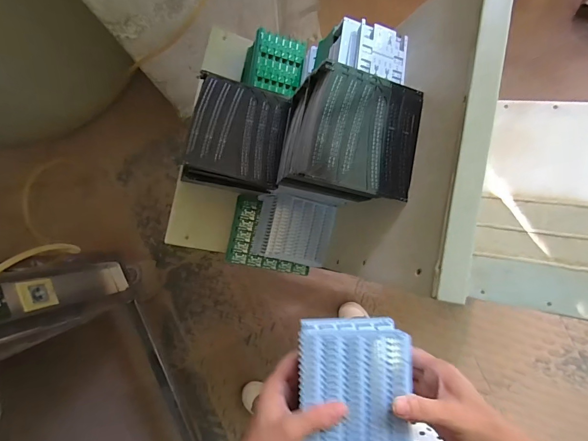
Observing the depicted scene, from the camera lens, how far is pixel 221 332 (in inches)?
44.60

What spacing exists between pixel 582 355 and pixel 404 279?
111.0 cm

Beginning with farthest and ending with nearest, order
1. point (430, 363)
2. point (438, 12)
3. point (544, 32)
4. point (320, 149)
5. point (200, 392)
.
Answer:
point (544, 32) > point (200, 392) > point (438, 12) > point (320, 149) > point (430, 363)

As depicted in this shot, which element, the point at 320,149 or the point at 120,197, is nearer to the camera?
the point at 320,149

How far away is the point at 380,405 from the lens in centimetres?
33.4

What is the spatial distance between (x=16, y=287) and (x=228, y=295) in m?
0.60

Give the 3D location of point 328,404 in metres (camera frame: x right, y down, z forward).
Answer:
(0.032, 0.173, 0.330)

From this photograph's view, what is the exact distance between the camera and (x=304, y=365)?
0.34 metres

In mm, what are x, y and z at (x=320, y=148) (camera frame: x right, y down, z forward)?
(31, -87, 428)

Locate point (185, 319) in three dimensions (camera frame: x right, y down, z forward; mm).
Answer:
(-350, 321, 1133)

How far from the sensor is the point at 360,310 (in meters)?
1.10

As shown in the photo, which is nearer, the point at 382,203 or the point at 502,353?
the point at 382,203

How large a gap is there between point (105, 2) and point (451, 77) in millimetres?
602

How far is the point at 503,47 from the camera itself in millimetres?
390

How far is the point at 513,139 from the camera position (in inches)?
29.18

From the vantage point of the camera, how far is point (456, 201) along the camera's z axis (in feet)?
1.24

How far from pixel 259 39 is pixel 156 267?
76.8 centimetres

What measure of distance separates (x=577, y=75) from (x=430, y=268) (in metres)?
1.33

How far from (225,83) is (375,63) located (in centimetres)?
22.2

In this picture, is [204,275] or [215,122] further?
[204,275]

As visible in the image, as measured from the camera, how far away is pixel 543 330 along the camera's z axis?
111.2cm

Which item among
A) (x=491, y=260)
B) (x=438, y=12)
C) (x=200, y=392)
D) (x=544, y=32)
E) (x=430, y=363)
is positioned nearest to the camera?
(x=430, y=363)

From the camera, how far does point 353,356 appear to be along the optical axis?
342 mm
